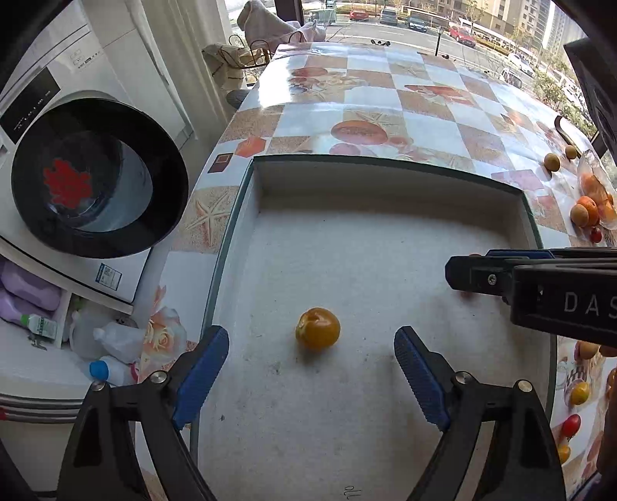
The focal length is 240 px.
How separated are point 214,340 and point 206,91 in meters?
1.005

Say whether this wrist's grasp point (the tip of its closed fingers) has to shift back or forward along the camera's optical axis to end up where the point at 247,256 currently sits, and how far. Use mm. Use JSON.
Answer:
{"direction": "forward", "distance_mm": 24}

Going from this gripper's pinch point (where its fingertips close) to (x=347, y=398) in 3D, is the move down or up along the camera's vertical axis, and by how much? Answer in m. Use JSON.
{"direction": "down", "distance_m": 0.040}

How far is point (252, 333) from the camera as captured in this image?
137 mm

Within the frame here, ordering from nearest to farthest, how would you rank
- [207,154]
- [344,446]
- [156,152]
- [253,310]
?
[344,446], [253,310], [156,152], [207,154]

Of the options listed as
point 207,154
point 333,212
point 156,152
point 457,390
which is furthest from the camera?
point 207,154

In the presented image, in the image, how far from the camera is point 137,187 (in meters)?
0.490

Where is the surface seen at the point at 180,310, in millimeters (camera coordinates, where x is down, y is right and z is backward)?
(33, -93, -149)

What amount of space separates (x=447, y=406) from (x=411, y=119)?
0.844ft

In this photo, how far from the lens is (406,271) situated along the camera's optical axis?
0.142 meters

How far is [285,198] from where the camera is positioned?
0.562ft

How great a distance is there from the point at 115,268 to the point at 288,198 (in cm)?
78.6

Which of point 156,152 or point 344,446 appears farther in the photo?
point 156,152

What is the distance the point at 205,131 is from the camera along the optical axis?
90.5 cm

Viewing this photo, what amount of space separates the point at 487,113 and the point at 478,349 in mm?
313

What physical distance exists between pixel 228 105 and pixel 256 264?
958 millimetres

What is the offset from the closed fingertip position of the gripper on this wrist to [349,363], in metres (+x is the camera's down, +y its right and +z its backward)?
(0.021, 0.022, 0.006)

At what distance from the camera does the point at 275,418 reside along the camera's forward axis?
0.115m

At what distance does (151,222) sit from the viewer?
0.495m

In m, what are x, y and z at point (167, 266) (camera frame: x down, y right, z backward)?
(0.003, -0.113, -0.164)

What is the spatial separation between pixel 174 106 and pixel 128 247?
0.840m

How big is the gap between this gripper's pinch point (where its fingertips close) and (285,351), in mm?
22

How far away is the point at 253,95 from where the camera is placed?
0.249 metres

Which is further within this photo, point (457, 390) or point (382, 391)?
point (382, 391)

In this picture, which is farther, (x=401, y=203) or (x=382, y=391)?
(x=401, y=203)

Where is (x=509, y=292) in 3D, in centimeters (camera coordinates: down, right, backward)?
(1.3, 9.0, -7.9)

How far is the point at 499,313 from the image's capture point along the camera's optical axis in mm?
124
